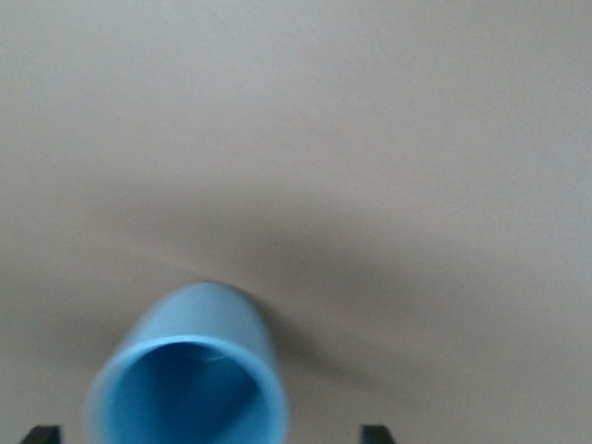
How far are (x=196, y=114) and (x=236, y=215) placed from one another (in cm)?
5.9

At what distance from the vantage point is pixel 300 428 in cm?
33.0

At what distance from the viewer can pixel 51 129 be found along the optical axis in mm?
279

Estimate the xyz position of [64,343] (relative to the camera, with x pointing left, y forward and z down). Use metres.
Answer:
(0.138, 0.308, 0.073)

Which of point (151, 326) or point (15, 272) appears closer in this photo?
point (151, 326)

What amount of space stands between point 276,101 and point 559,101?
0.15 m

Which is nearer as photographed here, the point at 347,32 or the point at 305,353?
the point at 347,32

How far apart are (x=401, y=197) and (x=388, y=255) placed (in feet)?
0.11

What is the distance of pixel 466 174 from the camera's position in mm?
299

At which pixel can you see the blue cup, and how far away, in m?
(192, 412), 0.275 m

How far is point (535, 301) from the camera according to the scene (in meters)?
0.32

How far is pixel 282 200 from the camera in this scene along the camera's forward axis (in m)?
0.30

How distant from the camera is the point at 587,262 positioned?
31.6 cm

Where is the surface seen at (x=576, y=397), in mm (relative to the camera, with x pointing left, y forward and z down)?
(-168, 336, 106)

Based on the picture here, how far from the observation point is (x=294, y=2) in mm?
275

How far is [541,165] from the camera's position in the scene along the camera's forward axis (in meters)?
0.30

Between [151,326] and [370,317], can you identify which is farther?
[370,317]

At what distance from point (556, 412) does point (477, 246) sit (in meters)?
0.12
